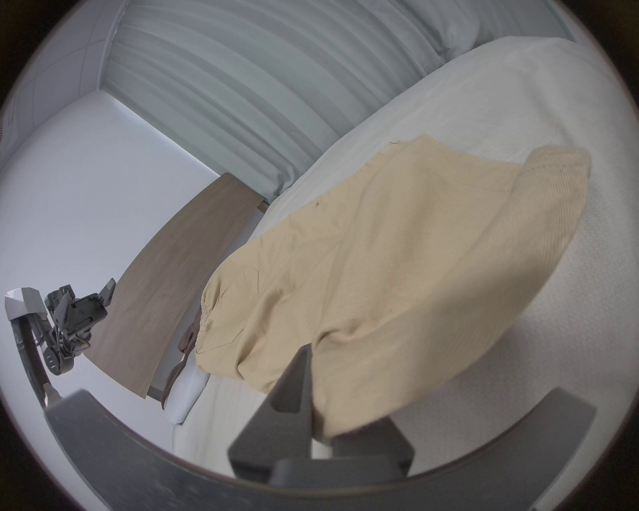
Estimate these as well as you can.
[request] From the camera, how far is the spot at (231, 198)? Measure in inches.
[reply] 45.6 in
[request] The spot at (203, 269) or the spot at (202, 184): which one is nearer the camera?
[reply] the spot at (203, 269)
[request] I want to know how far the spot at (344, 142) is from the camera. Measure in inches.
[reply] 27.6 in
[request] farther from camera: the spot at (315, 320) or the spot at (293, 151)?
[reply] the spot at (293, 151)
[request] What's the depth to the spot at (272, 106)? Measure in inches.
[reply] 31.8 in
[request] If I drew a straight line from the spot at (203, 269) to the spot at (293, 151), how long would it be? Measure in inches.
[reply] 36.8 in
